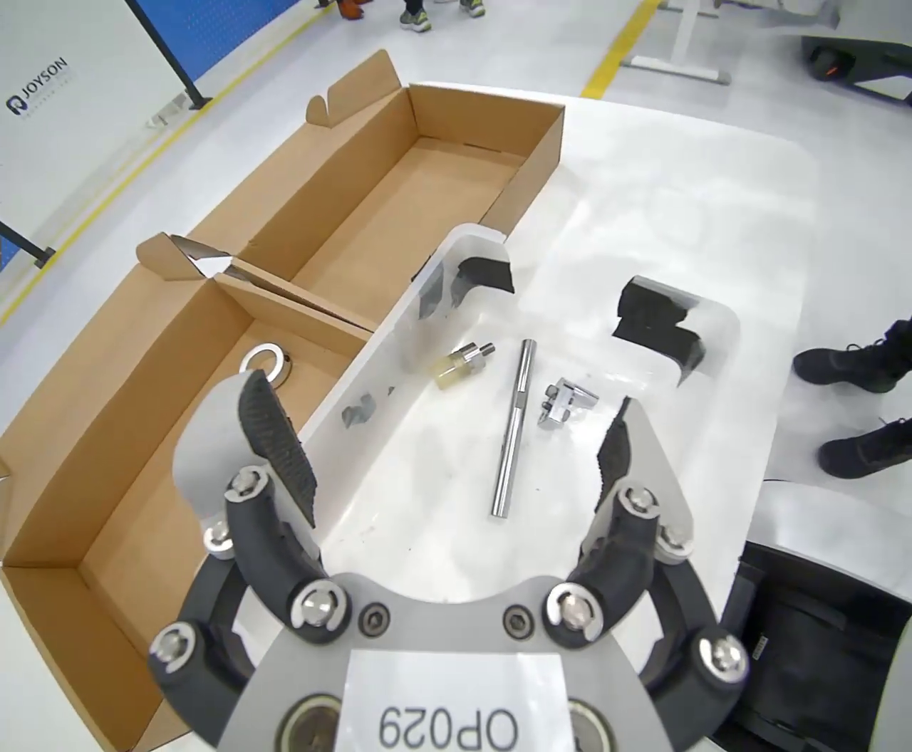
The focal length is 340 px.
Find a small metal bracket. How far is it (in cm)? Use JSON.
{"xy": [566, 408], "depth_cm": 25.8}
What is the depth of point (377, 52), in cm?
41.2
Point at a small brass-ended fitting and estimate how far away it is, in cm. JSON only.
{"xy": [464, 361], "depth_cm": 29.2}
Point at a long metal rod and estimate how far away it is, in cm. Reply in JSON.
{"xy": [515, 426], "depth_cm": 27.7}
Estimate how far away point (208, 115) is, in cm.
197.4
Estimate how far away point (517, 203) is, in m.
0.342
